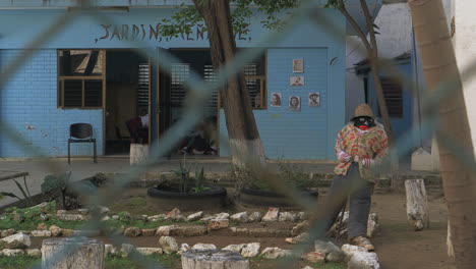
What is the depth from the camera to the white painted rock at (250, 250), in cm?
501.6
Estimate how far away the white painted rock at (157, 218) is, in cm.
663.9
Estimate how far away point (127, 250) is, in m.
4.80
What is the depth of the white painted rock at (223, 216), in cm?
673.8
